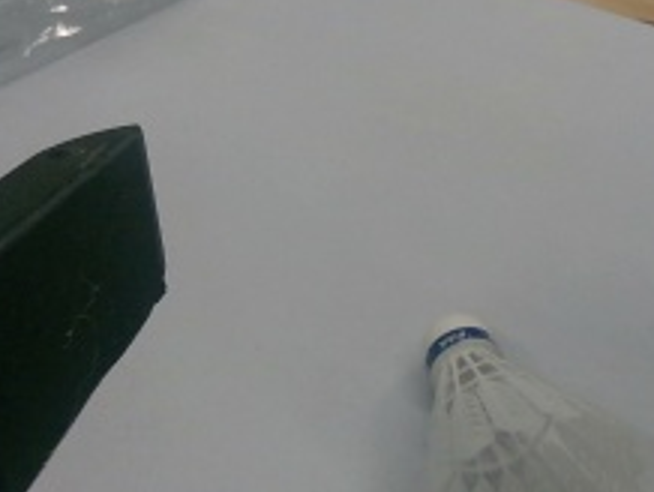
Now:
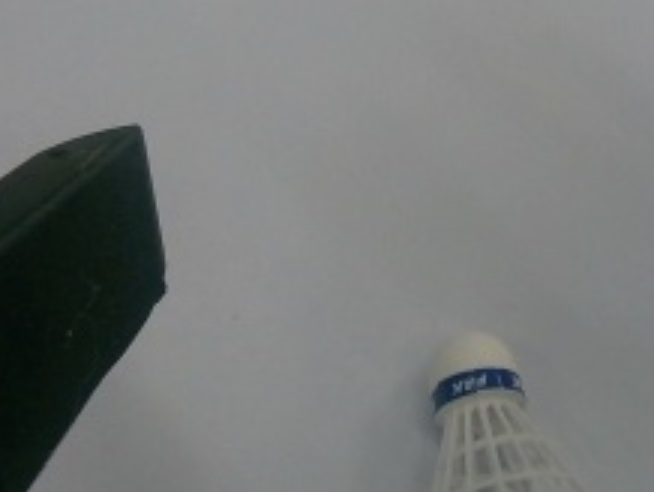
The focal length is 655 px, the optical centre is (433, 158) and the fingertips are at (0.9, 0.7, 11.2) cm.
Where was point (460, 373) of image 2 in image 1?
[441, 336]
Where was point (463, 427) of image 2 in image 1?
[449, 375]
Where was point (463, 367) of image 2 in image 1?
[443, 331]
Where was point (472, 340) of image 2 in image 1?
[455, 316]
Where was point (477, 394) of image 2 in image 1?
[457, 346]
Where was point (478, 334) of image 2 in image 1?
[459, 320]
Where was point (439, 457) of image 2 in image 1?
[434, 416]
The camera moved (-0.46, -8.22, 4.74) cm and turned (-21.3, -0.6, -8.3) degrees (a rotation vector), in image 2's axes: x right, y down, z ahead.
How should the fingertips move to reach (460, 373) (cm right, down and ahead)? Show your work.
Same point in image 1: (441, 336)
Lens distortion: small
Corrected for the turn = (441, 336) rotated by (21.3, 0.6, 8.3) degrees = (440, 89)
Shift in y = 89 − 373 = -284 px
Pixels from centre = 89 − 158 = -69 px
Depth = (focal length × move down − pixels from centre × move ahead) / shift = (655 × (-8.22) − (-69) × 4.74) / (-284) = (-5384.1 − (-327.06)) / (-284) = -5057.04 / (-284) = 17.8 cm
Right of the camera = (x − centre x) × depth / focal length = (460 − 433) × 17.8 / 655 = 0.7 cm
Down from the camera = (y − centre y) × depth / focal length = (373 − 158) × 17.8 / 655 = 5.8 cm
Offset = (right, down, depth) − fingertips = (0.7, 5.8, 17.8) − (0.9, 0.7, 11.2) = (-0.2, 5.1, 6.6) cm
Is that point where the fingertips would close? no
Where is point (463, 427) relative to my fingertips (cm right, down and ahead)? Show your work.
Same point in image 1: (449, 375)
Lens distortion: small
Corrected for the turn = (449, 375) rotated by (21.3, 0.6, 8.3) degrees = (442, 125)
Shift in y = 125 − 427 = -302 px
Pixels from centre = 125 − 158 = -33 px
Depth = (focal length × move down − pixels from centre × move ahead) / shift = (655 × (-8.22) − (-33) × 4.74) / (-302) = (-5384.1 − (-156.42)) / (-302) = -5227.68 / (-302) = 17.3 cm
Right of the camera = (x − centre x) × depth / focal length = (463 − 433) × 17.3 / 655 = 0.8 cm
Down from the camera = (y − centre y) × depth / focal length = (427 − 158) × 17.3 / 655 = 7.1 cm
Offset = (right, down, depth) − fingertips = (0.8, 7.1, 17.3) − (0.9, 0.7, 11.2) = (-0.1, 6.4, 6.1) cm
Is that point where the fingertips would close? no
